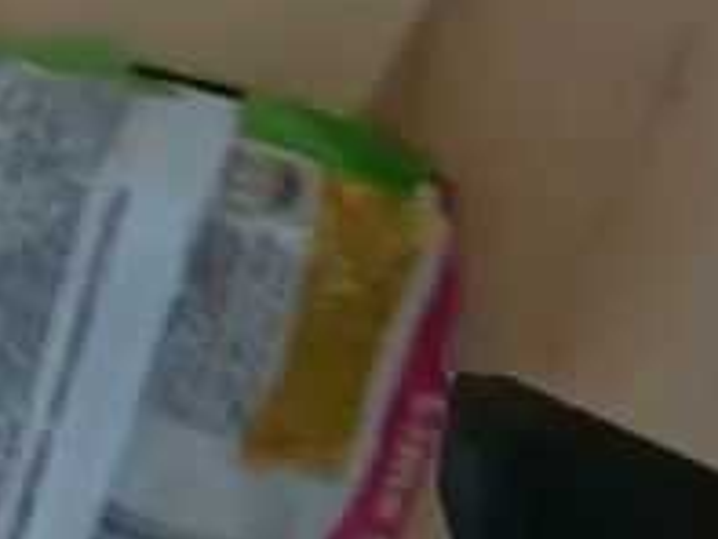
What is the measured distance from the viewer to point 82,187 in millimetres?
119

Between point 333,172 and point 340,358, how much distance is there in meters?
0.020

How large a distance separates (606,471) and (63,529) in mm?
59

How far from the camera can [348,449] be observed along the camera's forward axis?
13.6 centimetres

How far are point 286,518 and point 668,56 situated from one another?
7.4cm

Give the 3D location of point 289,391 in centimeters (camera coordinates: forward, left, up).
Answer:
(13.0, 0.8, -1.3)

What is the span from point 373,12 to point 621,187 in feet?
0.124

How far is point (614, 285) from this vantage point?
0.162 m

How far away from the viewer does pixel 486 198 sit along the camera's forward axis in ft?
0.525

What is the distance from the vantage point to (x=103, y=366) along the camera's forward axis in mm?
120

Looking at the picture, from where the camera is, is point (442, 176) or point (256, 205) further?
point (442, 176)

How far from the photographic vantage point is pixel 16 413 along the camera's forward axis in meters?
0.121

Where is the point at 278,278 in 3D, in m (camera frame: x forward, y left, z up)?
(0.127, 0.009, -0.001)

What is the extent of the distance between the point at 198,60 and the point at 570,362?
0.062 meters

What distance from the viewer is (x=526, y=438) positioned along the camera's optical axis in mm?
95

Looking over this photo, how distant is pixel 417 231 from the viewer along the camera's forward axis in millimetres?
136

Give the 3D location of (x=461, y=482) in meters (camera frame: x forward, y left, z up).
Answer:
(0.106, -0.008, -0.018)

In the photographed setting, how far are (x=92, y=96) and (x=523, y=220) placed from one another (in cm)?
6.3

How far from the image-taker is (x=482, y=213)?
0.160 m
